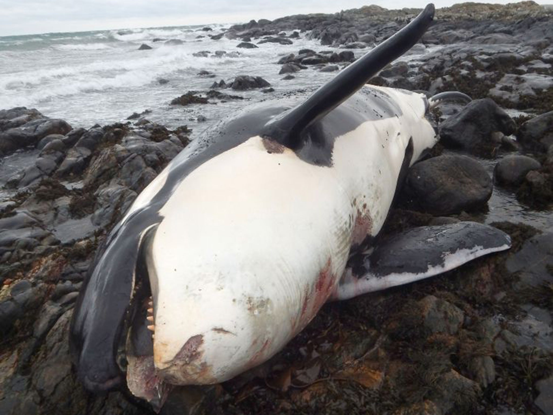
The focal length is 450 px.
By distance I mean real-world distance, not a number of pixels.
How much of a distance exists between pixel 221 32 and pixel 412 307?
61231mm

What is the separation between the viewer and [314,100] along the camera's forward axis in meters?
3.25

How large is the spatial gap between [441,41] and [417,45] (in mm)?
2754

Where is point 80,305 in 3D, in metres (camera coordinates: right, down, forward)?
(-1.00, 0.50, 2.28)

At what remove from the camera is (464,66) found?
13086 millimetres

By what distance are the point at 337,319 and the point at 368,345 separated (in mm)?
309

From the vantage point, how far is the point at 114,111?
13.4 m

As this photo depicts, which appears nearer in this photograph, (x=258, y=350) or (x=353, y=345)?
(x=258, y=350)

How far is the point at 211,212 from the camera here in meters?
2.50

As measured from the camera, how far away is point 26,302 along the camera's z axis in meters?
3.60

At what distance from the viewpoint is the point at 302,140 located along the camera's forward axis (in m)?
3.29

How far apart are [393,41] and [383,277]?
1.79m

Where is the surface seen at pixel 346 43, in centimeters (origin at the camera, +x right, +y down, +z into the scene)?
(489, -1147, 3128)

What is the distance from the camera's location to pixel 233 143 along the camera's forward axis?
320 cm

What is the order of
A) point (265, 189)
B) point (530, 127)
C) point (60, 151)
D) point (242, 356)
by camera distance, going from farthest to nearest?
1. point (60, 151)
2. point (530, 127)
3. point (265, 189)
4. point (242, 356)

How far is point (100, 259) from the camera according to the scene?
2.40 meters

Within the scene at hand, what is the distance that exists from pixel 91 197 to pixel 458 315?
481 cm

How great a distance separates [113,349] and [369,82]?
12129 mm

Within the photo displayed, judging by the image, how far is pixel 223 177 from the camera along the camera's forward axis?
279 centimetres

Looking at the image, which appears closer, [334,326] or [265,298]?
[265,298]

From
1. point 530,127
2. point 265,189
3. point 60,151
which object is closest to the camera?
point 265,189

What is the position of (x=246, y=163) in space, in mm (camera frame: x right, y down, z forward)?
(-195, -287, 2924)

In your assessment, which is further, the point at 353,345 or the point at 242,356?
the point at 353,345
